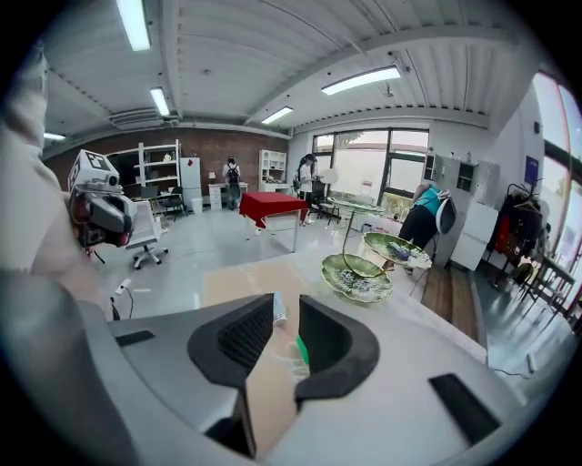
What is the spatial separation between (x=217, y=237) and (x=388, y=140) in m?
4.25

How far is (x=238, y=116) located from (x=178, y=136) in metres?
1.92

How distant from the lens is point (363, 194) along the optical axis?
2.83 meters

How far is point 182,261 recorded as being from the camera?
1.56 m

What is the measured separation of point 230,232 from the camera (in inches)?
99.49

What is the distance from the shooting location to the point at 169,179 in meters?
3.08

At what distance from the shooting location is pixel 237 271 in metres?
0.46

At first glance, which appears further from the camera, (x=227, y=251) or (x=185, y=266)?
(x=227, y=251)

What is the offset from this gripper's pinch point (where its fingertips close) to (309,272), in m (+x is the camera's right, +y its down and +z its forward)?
(0.086, 0.106, 0.385)

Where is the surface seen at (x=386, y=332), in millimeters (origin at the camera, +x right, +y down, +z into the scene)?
(255, 267, 261)

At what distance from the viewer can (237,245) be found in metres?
2.13

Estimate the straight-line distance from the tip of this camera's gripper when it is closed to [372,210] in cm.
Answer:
33.4

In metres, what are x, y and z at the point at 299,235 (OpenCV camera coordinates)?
(0.221, 0.113, 2.675)

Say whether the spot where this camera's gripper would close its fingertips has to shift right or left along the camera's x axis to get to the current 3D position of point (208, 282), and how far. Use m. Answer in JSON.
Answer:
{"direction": "left", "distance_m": 0.251}

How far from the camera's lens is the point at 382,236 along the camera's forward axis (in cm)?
40.3

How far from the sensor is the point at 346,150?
11.506 feet

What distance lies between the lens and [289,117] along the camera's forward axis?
357.9 centimetres

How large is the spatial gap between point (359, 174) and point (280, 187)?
108.87 inches

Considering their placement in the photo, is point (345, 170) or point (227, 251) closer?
point (227, 251)

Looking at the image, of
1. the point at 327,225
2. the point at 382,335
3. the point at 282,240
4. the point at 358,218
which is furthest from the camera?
the point at 327,225

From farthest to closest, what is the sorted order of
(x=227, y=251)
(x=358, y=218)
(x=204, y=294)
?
1. (x=358, y=218)
2. (x=227, y=251)
3. (x=204, y=294)

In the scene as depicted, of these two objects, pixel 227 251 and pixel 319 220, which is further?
pixel 319 220

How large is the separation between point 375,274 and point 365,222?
298.0 centimetres

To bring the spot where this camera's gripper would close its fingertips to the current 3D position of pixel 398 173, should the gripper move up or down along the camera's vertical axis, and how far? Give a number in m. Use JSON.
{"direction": "up", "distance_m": 1.344}

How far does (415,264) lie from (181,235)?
3041 mm

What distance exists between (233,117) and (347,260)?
5048 mm

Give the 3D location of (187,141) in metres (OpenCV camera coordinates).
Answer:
(-3.004, -2.631, 3.155)
